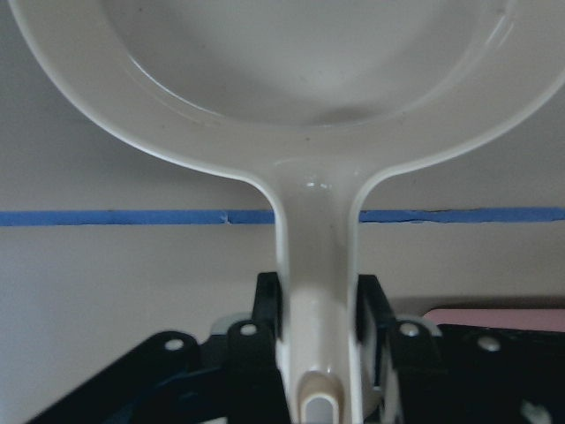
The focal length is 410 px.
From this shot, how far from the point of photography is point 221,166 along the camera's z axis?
155mm

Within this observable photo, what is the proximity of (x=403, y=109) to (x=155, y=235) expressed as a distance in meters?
0.159

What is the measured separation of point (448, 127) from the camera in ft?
0.528

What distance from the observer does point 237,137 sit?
0.175m

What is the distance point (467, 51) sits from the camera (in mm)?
180

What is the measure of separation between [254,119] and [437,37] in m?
0.090

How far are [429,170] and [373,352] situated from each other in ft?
0.505

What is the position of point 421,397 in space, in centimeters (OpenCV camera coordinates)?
(2.7, 3.7, 8.2)

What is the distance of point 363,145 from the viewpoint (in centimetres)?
17.0

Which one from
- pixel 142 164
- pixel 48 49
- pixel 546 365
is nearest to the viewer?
pixel 546 365

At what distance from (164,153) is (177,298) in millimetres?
142

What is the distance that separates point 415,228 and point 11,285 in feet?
0.840

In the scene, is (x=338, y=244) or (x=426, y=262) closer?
(x=338, y=244)

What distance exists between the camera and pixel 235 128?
0.181m

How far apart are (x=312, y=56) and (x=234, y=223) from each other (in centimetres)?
10.9

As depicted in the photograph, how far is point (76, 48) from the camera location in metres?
0.156

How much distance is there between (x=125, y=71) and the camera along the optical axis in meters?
0.177

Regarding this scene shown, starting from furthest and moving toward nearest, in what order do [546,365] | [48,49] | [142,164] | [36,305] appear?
[36,305] → [142,164] → [48,49] → [546,365]

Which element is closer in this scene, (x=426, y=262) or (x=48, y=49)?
(x=48, y=49)

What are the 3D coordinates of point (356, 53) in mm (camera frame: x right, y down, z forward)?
(32, -72, 188)

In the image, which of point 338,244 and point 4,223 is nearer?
point 338,244

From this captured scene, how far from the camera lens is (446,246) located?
0.863 feet

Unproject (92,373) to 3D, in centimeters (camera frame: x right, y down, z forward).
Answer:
(-13.4, 11.2, 28.2)
